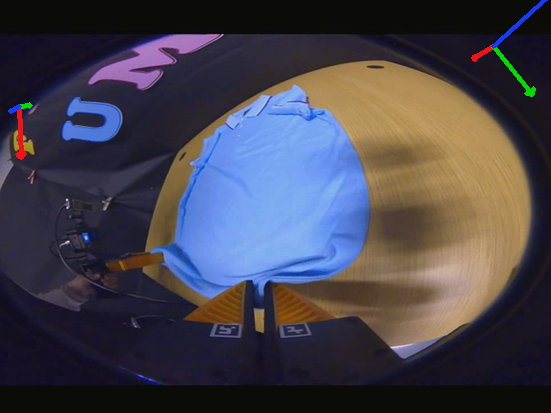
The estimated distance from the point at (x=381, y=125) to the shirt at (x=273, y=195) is 21.8 cm.
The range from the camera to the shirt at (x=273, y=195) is 25.8 cm.
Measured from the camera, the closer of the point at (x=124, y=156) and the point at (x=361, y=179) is the point at (x=361, y=179).
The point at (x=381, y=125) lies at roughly 18.5 cm from the camera.
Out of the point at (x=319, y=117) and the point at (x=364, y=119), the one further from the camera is the point at (x=319, y=117).
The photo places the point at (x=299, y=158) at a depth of 25.6 cm.
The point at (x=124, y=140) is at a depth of 46.5 cm.
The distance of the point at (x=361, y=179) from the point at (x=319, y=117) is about 16.5 cm.
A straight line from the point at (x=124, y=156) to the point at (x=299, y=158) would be 79.9 cm long.
